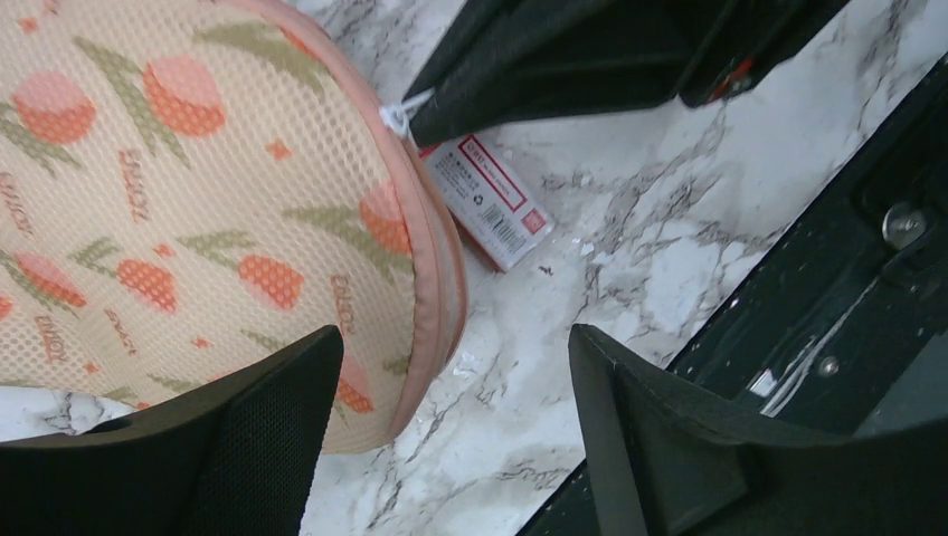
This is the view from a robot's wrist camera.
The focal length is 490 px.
<question>Which half of the photo would a careless crop have to discard to lose the part of the bag at (225, 217), right or left?
A. right B. left</question>
<answer>B.</answer>
<question>If the photo were rotated 360 degrees, which side would the bag at (225, 217) end up on, left or right?
A. right B. left</question>
<answer>B.</answer>
